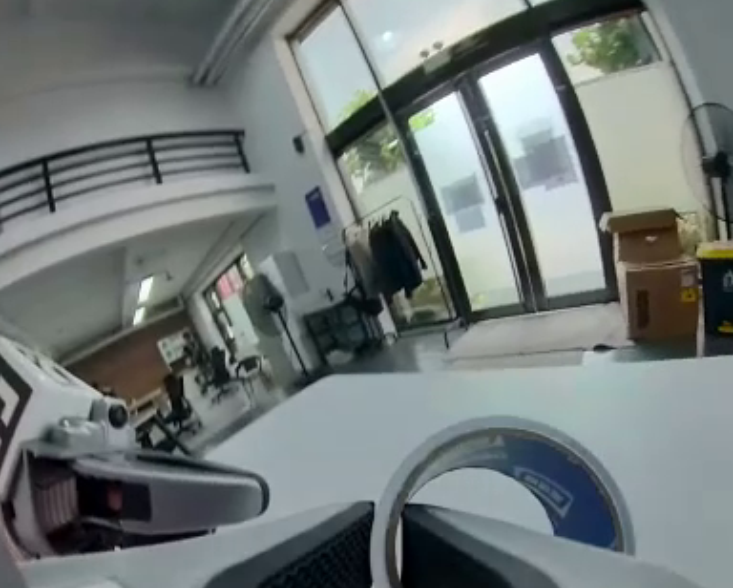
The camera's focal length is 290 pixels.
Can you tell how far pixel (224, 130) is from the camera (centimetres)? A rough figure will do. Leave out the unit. 389
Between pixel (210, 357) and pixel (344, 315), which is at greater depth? pixel (210, 357)
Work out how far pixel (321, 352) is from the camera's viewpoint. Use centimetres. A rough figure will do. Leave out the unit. 390
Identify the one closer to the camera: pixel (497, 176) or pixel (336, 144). pixel (497, 176)
